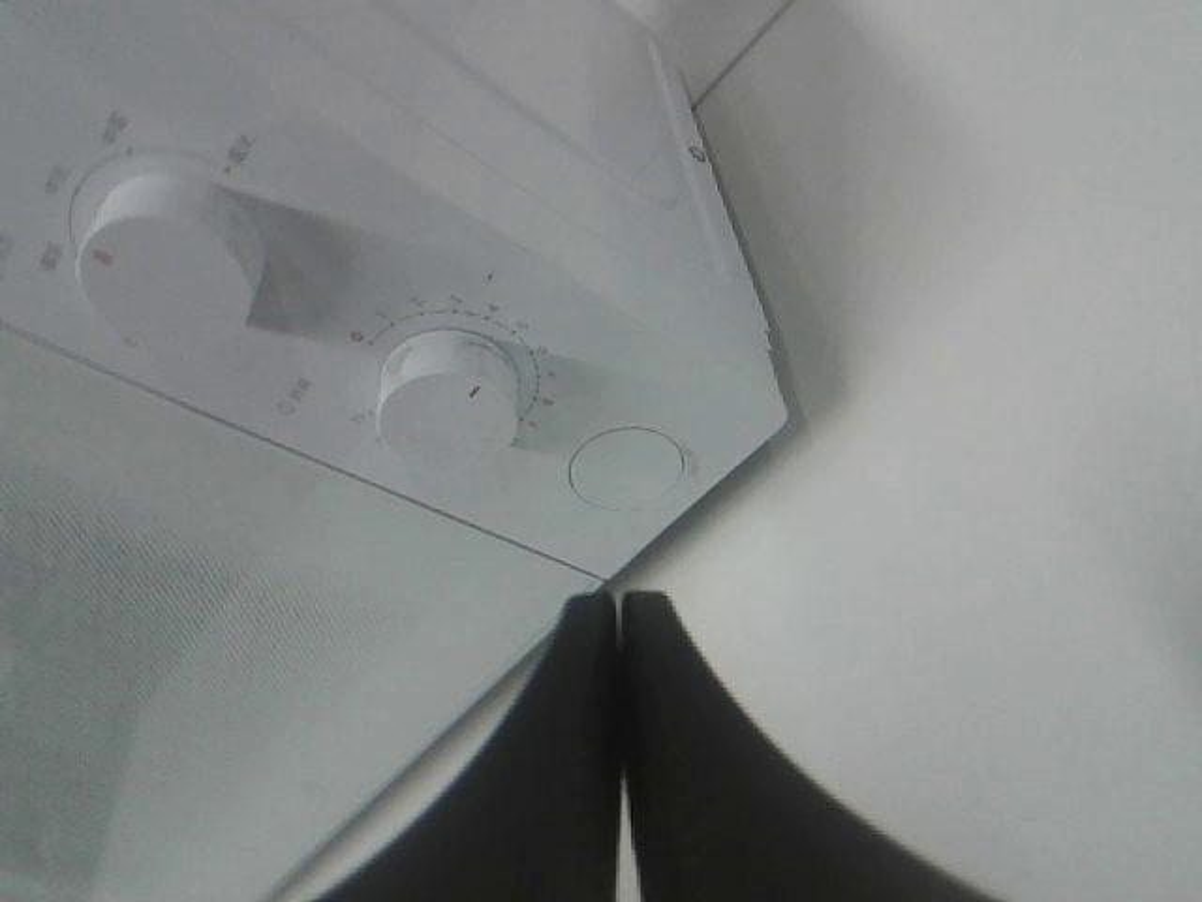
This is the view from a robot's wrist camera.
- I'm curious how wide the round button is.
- A grasp on the round button requires a jaw opening of about 3.7 cm.
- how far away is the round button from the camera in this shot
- The range from the camera to the round button is 28.8 cm.
